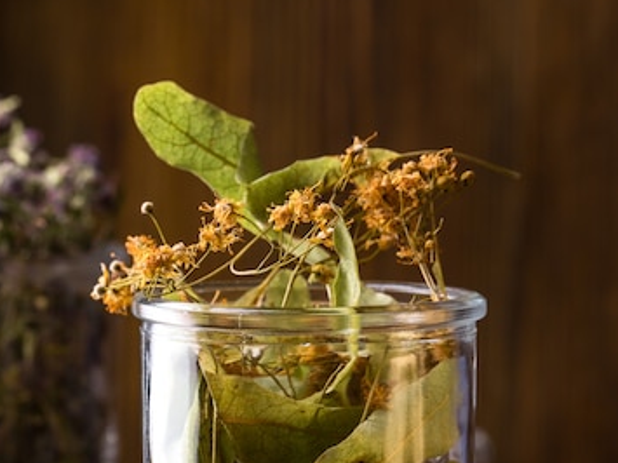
lens-to-glass jar rim at x=321, y=315 distance: 72.6 centimeters
lens-to-spot at pixel x=30, y=232 distance: 94.4 centimeters
lens-to-herb sprig at x=281, y=211 distance: 73.3 centimeters
lens-to-spot at pixel x=204, y=387 distance: 74.2 centimeters
lens-to-spot at pixel x=82, y=423 distance: 95.8 centimeters
lens-to-spot at pixel x=396, y=211 distance: 74.5 centimeters
